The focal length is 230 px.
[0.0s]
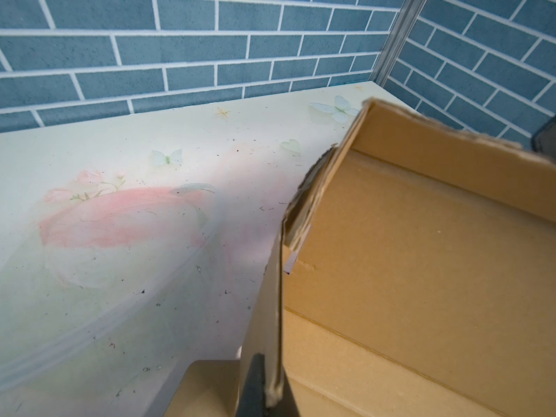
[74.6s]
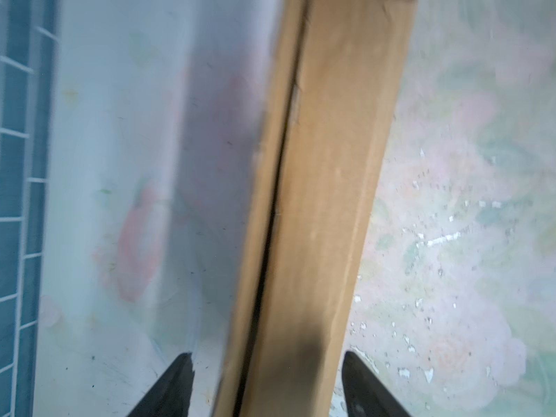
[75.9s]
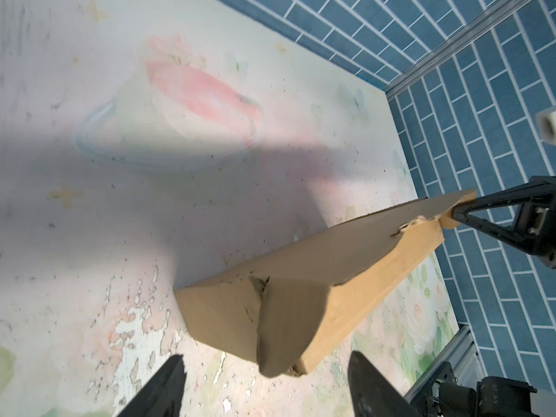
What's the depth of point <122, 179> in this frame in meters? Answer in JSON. {"value_m": 0.246}
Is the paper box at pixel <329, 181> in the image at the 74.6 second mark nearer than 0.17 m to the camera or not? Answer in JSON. {"value": true}
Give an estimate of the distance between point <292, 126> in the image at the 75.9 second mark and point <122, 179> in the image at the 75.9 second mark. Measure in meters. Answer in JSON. {"value_m": 0.312}
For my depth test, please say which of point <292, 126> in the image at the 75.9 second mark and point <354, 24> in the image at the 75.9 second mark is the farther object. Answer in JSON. {"value": "point <354, 24> in the image at the 75.9 second mark"}
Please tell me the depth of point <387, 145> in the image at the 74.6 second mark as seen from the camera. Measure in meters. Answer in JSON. {"value_m": 0.269}
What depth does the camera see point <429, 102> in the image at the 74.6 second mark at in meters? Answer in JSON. {"value_m": 0.263}
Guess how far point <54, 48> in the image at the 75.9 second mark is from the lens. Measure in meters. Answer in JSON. {"value_m": 0.246}
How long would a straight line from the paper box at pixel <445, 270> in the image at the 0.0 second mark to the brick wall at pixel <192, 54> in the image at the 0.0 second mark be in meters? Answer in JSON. {"value_m": 0.450}
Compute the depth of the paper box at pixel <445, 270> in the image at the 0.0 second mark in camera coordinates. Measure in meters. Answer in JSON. {"value_m": 0.148}
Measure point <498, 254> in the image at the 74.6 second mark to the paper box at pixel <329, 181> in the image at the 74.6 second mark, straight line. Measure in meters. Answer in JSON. {"value_m": 0.248}
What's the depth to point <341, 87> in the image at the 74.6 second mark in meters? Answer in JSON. {"value_m": 0.111}
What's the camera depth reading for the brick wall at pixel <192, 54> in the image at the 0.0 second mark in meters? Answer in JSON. {"value_m": 0.404}
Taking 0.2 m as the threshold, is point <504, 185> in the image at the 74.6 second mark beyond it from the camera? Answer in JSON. {"value": true}
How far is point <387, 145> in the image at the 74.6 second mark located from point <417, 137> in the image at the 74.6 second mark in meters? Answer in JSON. {"value_m": 0.028}
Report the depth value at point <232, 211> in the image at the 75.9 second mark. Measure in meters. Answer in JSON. {"value_m": 0.319}
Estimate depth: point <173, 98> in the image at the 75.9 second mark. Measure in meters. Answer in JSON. {"value_m": 0.316}
